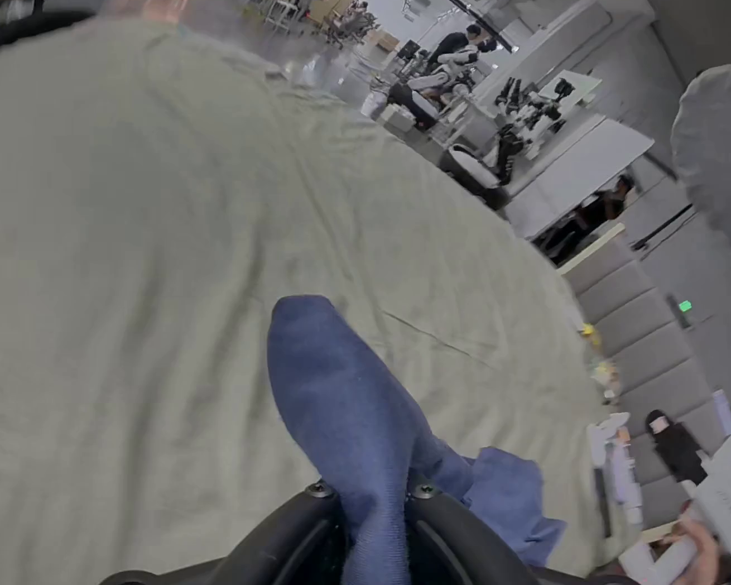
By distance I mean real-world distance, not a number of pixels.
pixel (x=473, y=142) → pixel (x=408, y=364) length: 507.0 cm
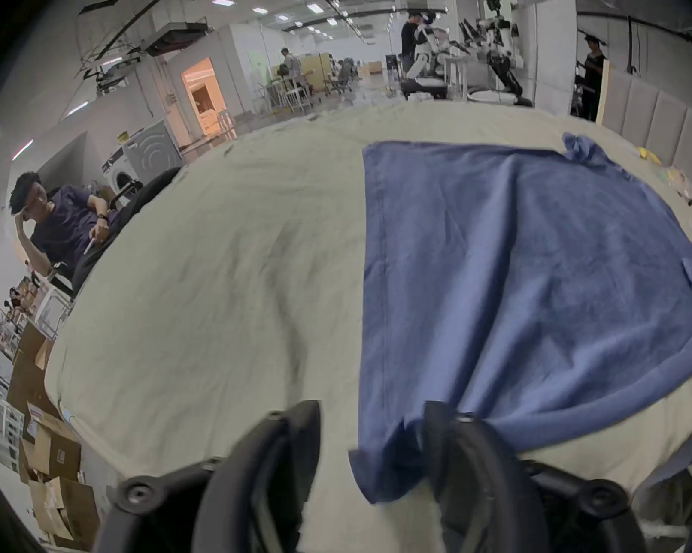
pixel (x=538, y=130) → pixel (x=540, y=194) length: 43.9 cm
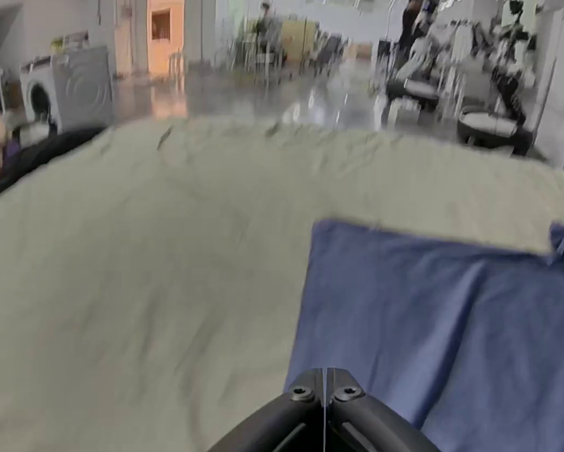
pixel (x=394, y=123) → pixel (x=394, y=259) length: 309.5 cm
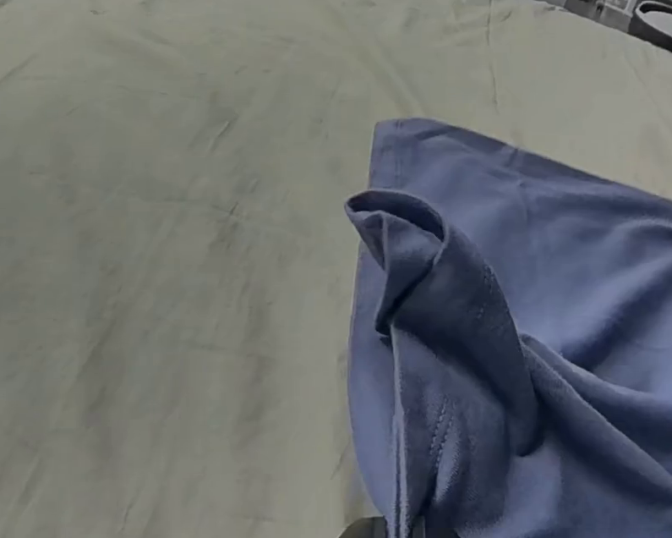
pixel (x=320, y=157) → pixel (x=296, y=17) length: 28.4 cm
